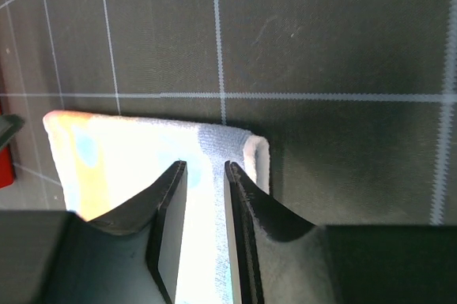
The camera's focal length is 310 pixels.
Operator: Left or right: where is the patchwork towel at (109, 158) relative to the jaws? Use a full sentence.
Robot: With respect to the fingers, the patchwork towel at (109, 158) is located on the left.
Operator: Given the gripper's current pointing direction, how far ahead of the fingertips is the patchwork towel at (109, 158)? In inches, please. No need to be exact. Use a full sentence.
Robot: Only counting the approach direction, the patchwork towel at (109, 158) is forward of the fingertip plane by 3 in.
